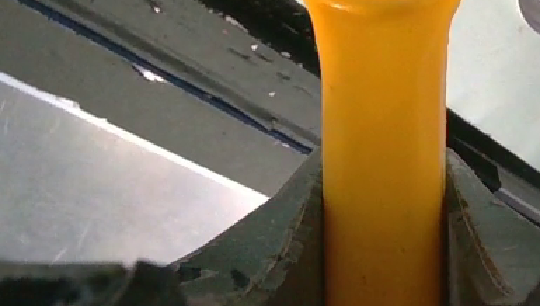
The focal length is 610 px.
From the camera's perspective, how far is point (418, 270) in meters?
0.107

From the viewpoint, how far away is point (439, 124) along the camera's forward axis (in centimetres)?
10.3

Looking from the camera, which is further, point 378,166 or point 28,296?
point 378,166

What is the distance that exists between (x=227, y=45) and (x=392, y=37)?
0.255m

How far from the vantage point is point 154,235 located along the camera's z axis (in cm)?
50.9

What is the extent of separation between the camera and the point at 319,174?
0.123 m

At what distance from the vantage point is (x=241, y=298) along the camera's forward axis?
0.213 feet

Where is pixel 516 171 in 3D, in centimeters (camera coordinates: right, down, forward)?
(18.1, 1.5, 42.5)

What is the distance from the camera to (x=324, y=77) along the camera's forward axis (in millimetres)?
105

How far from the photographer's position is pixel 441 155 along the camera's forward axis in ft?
0.344

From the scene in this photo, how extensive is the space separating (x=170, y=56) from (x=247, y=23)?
0.166 ft

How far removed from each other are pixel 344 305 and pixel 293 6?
249 mm

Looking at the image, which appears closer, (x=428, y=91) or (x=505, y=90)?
(x=428, y=91)

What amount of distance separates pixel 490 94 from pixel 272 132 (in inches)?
5.55

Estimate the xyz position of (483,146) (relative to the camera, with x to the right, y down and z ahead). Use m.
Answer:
(0.149, -0.003, 0.406)

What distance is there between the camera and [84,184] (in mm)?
460

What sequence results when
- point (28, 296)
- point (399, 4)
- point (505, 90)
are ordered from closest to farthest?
point (28, 296)
point (399, 4)
point (505, 90)

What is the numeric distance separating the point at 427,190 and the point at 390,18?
3.1 cm

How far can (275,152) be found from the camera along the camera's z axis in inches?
16.20

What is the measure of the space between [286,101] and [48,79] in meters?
0.138

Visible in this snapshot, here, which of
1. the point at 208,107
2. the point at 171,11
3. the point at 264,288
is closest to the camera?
the point at 264,288

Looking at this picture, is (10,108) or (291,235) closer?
(291,235)

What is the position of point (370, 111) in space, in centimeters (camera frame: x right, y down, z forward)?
(1.7, -0.7, 10.1)
